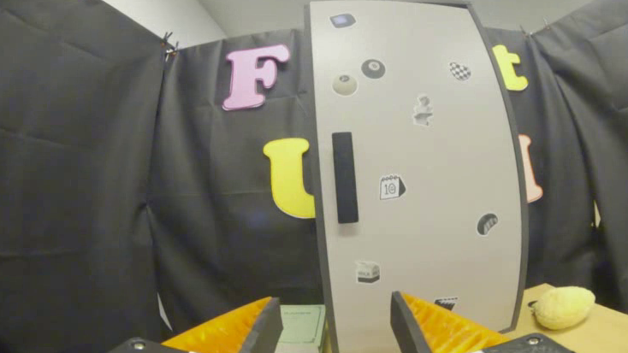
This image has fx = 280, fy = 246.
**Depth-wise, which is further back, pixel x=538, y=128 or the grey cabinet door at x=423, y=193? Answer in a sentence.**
I'd go with pixel x=538, y=128.

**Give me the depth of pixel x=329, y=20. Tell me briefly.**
Estimated at 54.6 centimeters.

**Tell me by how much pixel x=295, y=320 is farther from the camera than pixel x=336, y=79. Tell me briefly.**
Something like 16.3 centimeters.

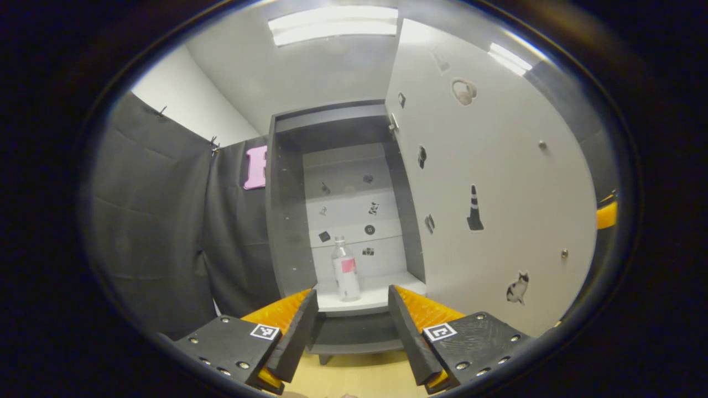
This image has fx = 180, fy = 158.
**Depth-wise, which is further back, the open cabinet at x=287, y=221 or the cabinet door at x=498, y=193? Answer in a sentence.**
I'd go with the open cabinet.

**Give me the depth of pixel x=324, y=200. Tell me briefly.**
Estimated at 74.2 centimeters.

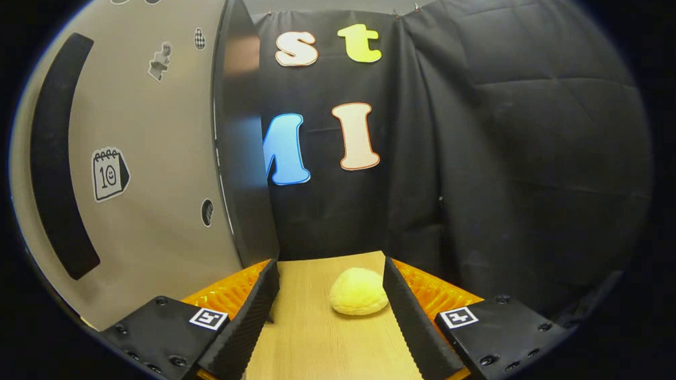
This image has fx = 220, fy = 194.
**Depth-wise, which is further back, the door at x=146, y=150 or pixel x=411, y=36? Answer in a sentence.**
I'd go with pixel x=411, y=36.

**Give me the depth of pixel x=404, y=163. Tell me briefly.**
Estimated at 84.4 centimeters.

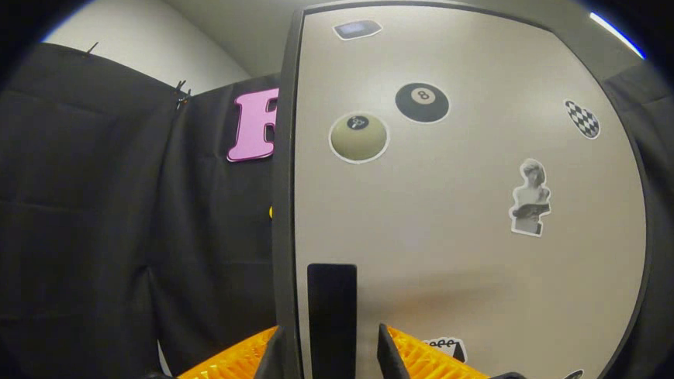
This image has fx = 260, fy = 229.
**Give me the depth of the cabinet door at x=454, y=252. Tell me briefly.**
Estimated at 14.6 centimeters.

